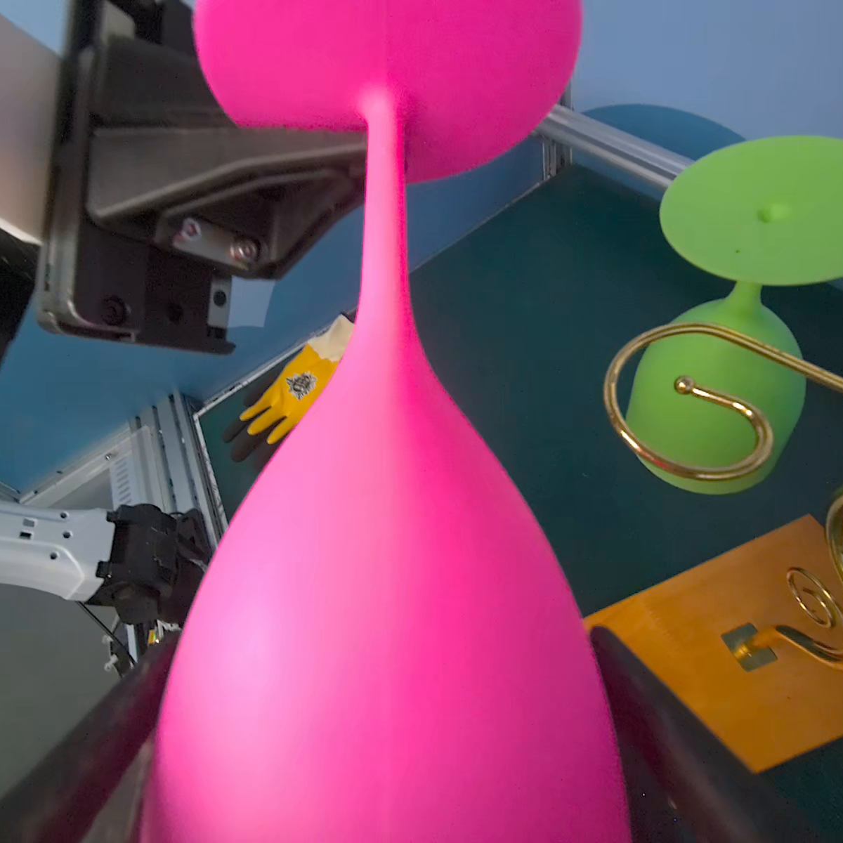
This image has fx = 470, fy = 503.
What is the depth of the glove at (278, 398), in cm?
66.2
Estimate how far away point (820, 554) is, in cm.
38.9
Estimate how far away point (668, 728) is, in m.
0.070
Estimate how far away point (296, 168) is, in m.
0.118
